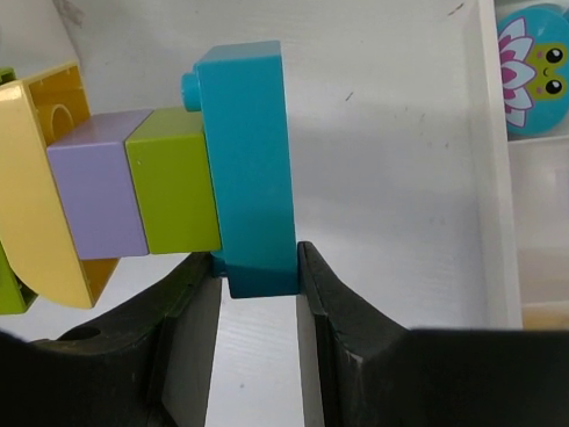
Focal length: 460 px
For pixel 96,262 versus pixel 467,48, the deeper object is pixel 467,48.
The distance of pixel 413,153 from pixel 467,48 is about 7.0cm.
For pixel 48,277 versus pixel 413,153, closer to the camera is pixel 48,277.
